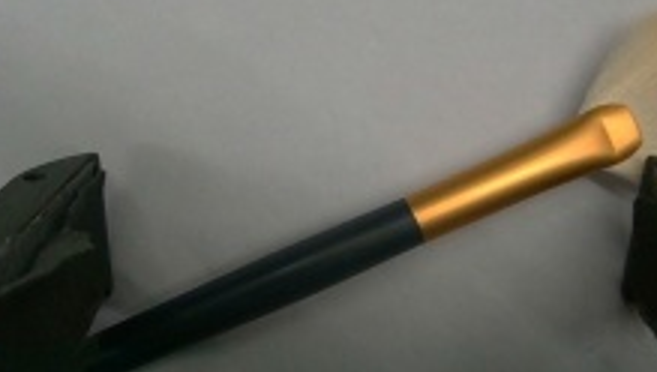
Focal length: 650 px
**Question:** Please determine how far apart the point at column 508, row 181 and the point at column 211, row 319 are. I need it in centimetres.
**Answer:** About 4.8 cm.

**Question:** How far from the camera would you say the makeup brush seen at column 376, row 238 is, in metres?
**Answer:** About 0.095 m.

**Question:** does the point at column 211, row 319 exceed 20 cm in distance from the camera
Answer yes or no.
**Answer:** No.

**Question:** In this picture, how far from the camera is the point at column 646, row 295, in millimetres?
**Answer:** About 87 mm.

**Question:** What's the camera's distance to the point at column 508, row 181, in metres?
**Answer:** About 0.096 m.

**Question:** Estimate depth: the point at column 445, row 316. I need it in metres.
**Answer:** About 0.102 m.

